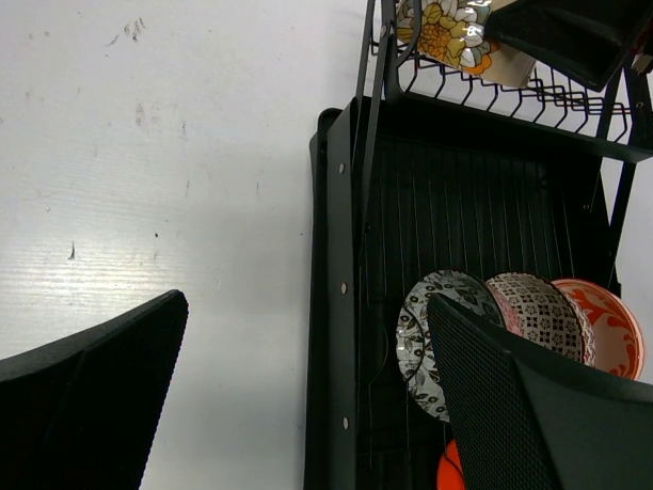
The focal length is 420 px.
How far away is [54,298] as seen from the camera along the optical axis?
12.69 inches

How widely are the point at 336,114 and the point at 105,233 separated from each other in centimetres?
22.9

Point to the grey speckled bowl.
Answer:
(425, 333)

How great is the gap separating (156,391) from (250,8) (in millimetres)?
429

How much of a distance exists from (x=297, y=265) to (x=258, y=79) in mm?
193

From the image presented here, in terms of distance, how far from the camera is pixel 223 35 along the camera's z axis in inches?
16.50

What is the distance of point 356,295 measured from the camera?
29.7 centimetres

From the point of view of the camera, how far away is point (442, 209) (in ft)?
1.422

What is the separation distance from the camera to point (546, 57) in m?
0.245

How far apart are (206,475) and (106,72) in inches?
14.16

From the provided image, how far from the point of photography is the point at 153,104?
380mm

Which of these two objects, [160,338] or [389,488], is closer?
[160,338]

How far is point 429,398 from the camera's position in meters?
0.338

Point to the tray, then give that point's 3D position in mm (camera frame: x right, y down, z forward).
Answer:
(339, 312), at (10, 51, 317)

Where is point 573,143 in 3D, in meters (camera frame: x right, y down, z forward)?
(0.211, -0.087, 0.357)

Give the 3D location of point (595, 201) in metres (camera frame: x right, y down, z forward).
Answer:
(0.275, -0.045, 0.425)

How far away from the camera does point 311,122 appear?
0.435 m

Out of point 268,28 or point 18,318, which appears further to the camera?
point 268,28

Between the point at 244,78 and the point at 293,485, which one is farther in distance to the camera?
the point at 244,78
